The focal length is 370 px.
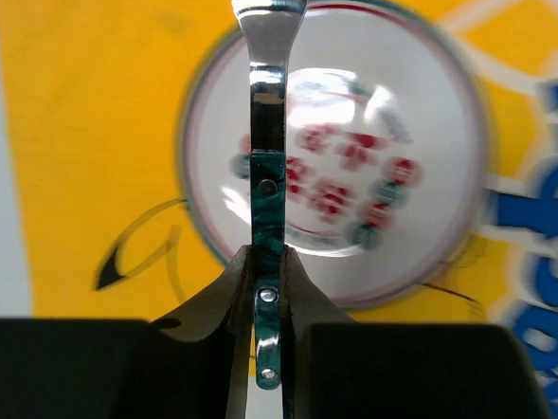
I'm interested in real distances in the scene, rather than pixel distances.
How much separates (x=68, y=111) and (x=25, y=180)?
0.277 ft

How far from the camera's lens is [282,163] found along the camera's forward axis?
123 mm

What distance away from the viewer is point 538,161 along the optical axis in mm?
214

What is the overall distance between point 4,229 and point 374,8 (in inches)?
14.94

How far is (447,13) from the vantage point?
0.21 m

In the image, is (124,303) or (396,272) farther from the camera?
(124,303)

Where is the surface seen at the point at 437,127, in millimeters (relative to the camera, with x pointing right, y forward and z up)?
(95, 221, 49)

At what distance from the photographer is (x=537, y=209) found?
218 mm

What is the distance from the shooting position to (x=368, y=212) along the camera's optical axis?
9.73 inches

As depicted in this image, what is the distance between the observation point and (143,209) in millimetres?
306

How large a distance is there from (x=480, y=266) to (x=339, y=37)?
0.17 meters

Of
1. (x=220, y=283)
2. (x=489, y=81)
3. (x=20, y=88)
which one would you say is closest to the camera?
(x=220, y=283)

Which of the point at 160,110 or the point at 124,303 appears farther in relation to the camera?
the point at 124,303

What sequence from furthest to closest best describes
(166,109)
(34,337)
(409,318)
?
1. (166,109)
2. (409,318)
3. (34,337)

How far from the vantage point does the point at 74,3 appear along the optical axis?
29.1 centimetres

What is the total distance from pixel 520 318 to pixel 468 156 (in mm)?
111

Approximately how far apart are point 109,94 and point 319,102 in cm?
17.1

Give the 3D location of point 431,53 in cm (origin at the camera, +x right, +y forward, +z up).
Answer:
(8.7, 21.1, 8.9)

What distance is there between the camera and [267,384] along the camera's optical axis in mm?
136

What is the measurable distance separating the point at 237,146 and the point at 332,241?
0.312ft

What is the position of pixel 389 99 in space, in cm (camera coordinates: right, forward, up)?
(6.9, 23.0, 6.9)

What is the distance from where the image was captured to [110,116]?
11.76 inches

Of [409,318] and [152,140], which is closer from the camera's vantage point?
[409,318]
